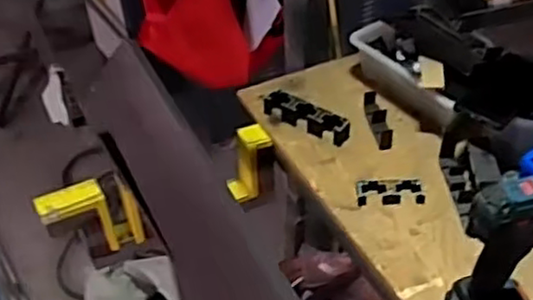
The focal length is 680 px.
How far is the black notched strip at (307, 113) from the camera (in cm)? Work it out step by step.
Edges: (261, 97), (350, 135)
Physical span ≈ 14.2 cm
Span in the image = √((350 − 261)² + (135 − 97)²) = 97 px
Depth = focal length × physical span / span in the image = 680 × 14.2 / 97 = 99.5 cm
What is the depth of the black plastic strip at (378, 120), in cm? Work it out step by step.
Edges: (368, 91), (388, 149)
Physical span ≈ 9.1 cm
Span in the image = √((388 − 368)² + (149 − 91)²) = 61 px
Depth = focal length × physical span / span in the image = 680 × 9.1 / 61 = 101.4 cm
